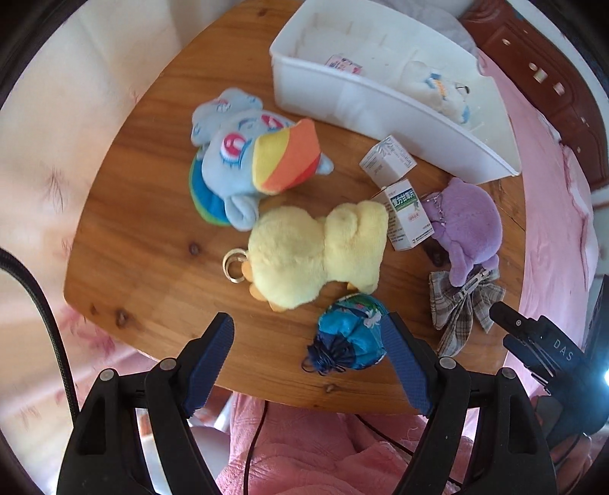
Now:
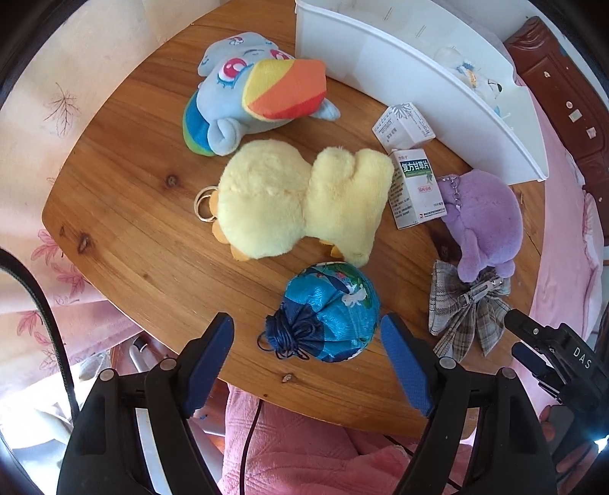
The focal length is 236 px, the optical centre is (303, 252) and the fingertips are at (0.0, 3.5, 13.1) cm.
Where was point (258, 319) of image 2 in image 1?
[299, 349]
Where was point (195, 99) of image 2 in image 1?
[199, 172]
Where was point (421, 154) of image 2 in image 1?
[406, 185]
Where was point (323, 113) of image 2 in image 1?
[320, 170]
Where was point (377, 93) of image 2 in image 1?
[358, 127]
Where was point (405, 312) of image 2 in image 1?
[411, 314]
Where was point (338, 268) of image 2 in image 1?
[356, 300]
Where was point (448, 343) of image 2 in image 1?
[451, 334]
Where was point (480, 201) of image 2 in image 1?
[461, 216]
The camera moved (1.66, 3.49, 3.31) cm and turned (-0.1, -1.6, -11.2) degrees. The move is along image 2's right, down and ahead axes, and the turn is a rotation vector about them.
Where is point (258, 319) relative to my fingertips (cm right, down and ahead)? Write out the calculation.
In image 1: (299, 349)
Lens distortion: small
With the camera's turn undone = (299, 349) rotated by (0.1, 1.6, 11.2) degrees = (287, 346)
Parallax in x = 287 - 258 = 29 px
Pixels from centre = 287 - 303 = -16 px
Depth = (focal length × move right - pixels from centre × move ahead) / parallax = (236 × 1.66 - (-16) × 3.31) / 29 = (391.76 - (-52.96)) / 29 = 444.72 / 29 = 15.3 cm
Right of the camera ≈ -3.1 cm
Down from the camera ≈ 4.5 cm
From the fingertips = (right, down, depth) - fingertips = (-3.1, 4.5, 15.3) - (0.0, 3.5, 13.1) = (-3.1, 1.0, 2.2) cm
If I closed now, would that point be between the fingertips? no
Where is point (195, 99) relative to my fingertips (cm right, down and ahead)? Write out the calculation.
In image 1: (199, 172)
Lens distortion: too large to triangulate
Estimated depth ≈ 14.1 cm
Right of the camera ≈ -8.5 cm
Down from the camera ≈ -12.0 cm
From the fingertips = (right, down, depth) - fingertips = (-8.5, -12.0, 14.1) - (0.0, 3.5, 13.1) = (-8.5, -15.5, 1.0) cm
If I closed now, would that point be between the fingertips? no
